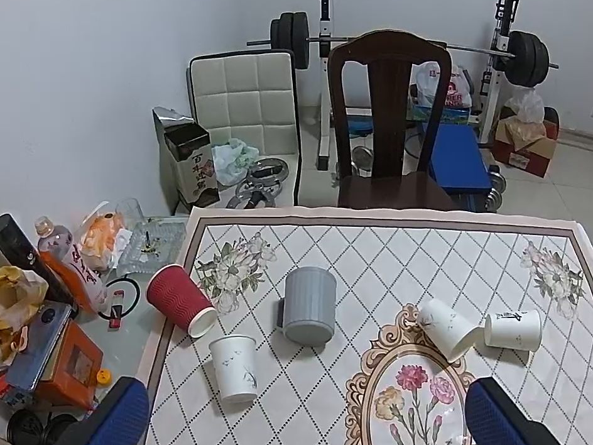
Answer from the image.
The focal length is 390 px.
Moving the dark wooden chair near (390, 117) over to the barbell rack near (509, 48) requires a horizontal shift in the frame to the right.
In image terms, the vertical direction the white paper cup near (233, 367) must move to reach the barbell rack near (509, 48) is up.
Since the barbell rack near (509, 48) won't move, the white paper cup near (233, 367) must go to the right in the image to meet it.
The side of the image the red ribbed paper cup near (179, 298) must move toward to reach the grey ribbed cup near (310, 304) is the right.
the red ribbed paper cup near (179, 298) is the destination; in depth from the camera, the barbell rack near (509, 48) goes closer
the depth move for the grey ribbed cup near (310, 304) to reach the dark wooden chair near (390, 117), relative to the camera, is farther
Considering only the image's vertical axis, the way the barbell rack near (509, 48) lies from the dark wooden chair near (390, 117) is up.
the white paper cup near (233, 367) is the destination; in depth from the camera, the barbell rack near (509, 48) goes closer
